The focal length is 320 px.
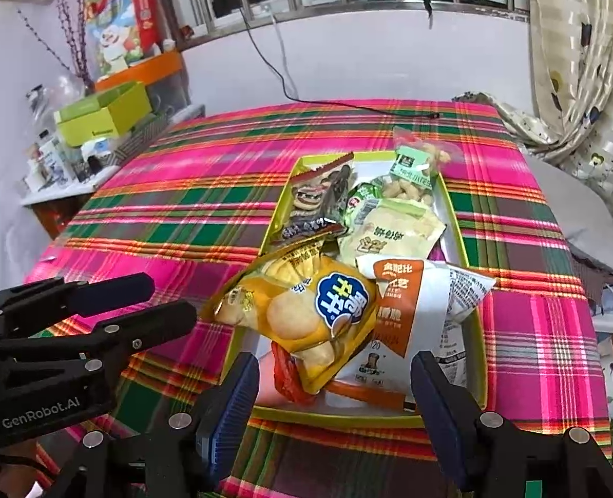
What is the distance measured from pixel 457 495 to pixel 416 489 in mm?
25

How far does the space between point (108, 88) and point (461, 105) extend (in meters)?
0.980

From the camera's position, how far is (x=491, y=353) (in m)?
0.179

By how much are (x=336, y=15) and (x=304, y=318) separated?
81.2cm

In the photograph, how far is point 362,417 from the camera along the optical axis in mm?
146

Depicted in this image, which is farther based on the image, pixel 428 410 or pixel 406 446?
pixel 406 446

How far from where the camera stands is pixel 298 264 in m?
0.210

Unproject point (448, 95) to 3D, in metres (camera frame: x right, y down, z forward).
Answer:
(0.357, -0.410, 0.693)

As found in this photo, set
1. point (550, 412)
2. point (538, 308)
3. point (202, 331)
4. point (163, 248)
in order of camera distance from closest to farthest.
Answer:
point (550, 412) → point (538, 308) → point (202, 331) → point (163, 248)

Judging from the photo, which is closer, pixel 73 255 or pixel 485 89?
pixel 73 255

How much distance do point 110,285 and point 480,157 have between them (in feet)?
1.414

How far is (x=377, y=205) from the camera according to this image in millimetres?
232

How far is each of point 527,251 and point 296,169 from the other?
0.252m

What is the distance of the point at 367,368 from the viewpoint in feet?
0.509

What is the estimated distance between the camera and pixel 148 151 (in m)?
0.650

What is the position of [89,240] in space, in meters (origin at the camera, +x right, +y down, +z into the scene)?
(-0.341, -0.021, 0.411)

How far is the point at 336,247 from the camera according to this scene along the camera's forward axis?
0.238 meters

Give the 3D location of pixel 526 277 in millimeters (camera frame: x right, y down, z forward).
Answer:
(182, 20, 215)

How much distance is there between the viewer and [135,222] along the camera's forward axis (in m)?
0.409

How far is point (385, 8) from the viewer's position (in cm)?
60.6

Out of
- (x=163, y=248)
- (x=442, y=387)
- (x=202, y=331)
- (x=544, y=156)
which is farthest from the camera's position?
(x=544, y=156)

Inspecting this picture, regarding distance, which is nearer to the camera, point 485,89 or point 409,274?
point 409,274

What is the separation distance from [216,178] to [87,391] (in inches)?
15.39
